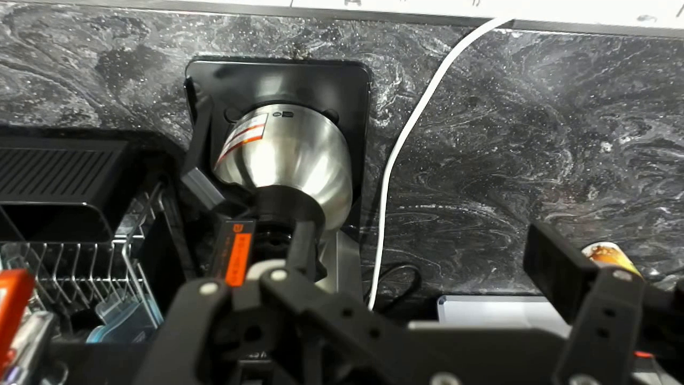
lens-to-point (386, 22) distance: 453 mm.
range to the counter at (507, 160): 581 mm.
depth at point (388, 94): 508 mm.
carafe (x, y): (291, 155)
